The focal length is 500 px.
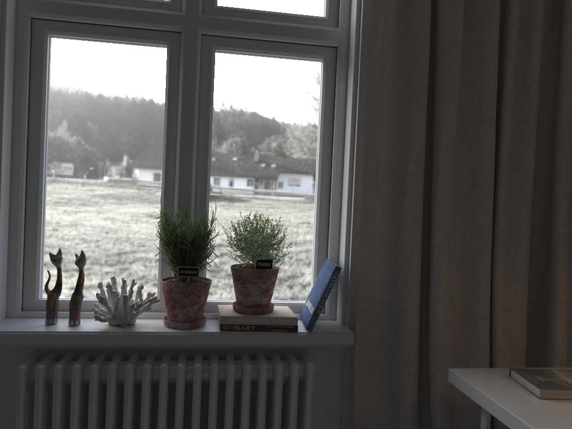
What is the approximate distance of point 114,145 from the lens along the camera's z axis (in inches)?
63.3

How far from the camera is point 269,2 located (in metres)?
1.67

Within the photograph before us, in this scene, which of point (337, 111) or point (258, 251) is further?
point (337, 111)

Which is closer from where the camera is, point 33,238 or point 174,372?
point 174,372

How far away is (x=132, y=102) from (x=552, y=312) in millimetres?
1486

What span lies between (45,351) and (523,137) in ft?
5.30

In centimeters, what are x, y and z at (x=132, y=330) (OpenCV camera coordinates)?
(-45, 34, 145)

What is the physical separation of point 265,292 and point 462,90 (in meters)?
0.88

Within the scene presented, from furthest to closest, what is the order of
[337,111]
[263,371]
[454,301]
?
[337,111] → [454,301] → [263,371]

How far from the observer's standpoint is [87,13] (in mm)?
1536

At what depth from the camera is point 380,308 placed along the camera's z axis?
155 cm

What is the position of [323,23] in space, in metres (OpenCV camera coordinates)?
(0.13, -0.64, 1.68)

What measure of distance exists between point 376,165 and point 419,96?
24 centimetres

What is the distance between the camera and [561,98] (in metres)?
1.55

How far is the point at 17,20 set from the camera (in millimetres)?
1506

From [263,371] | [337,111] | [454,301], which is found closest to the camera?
[263,371]

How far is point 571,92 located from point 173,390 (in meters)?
1.55

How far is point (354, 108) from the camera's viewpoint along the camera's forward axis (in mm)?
1605

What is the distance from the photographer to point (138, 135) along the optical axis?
63.8 inches

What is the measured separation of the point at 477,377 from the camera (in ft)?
4.28

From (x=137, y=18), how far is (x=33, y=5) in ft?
1.01

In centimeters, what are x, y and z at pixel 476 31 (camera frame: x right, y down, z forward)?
(59, -56, 154)

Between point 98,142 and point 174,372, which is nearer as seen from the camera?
point 174,372
